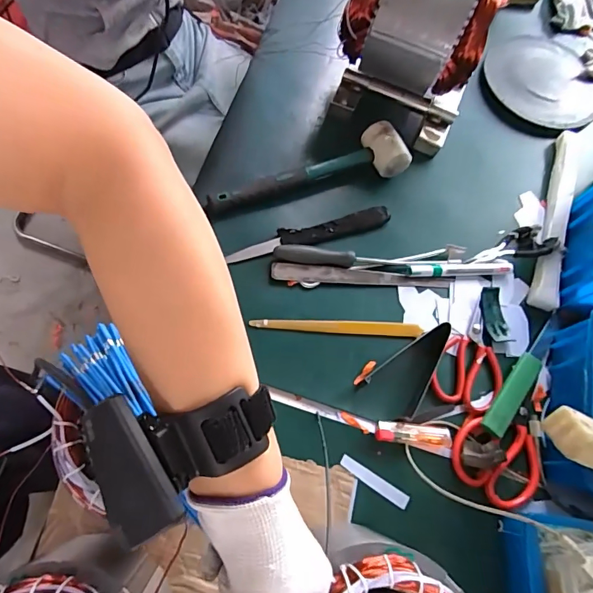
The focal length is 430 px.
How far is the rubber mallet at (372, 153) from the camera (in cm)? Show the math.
Opposite edges: (208, 218), (398, 134)
True span ≈ 28.8 cm
Apparent span = √((398 − 208)² + (218 − 134)²) = 208 px
Distance = focal length × true span ÷ apparent span = 430 × 28.8 ÷ 208 = 59.5 cm
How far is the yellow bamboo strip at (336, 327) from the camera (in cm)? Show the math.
Opposite edges: (249, 322), (425, 332)
True span ≈ 21.7 cm
Apparent span = √((425 − 249)² + (332 − 322)²) = 176 px
Distance = focal length × true span ÷ apparent span = 430 × 21.7 ÷ 176 = 53.0 cm
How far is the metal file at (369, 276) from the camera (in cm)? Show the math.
Opposite edges: (269, 274), (448, 284)
True span ≈ 23.2 cm
Apparent span = √((448 − 269)² + (284 − 274)²) = 179 px
Distance = focal length × true span ÷ apparent span = 430 × 23.2 ÷ 179 = 55.7 cm
